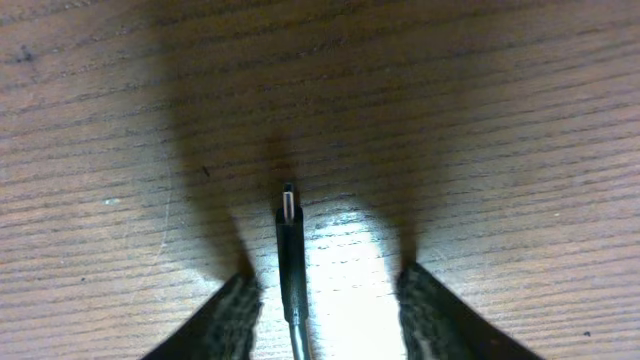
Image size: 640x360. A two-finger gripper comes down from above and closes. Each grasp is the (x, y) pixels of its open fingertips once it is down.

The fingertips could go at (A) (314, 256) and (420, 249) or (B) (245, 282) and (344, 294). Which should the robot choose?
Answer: B

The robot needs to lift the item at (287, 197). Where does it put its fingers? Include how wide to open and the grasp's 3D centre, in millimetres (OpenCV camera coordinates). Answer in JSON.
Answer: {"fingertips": [[239, 251], [347, 247]], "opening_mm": 29, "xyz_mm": [-6, 19, 88]}

